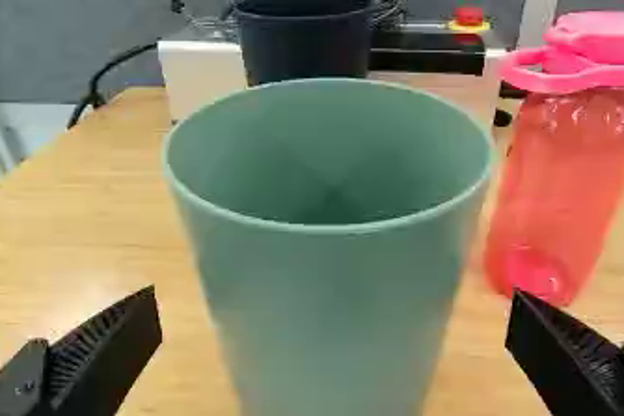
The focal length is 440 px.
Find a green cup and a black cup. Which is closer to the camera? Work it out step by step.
Green cup: at (328, 196), depth: about 17.2 cm
Black cup: at (295, 34), depth: about 25.4 cm
Compare the depths: 17.2 < 25.4
Closer to the camera: green cup
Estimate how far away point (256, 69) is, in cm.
28.2
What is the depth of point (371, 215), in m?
0.171
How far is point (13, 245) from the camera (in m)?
0.345
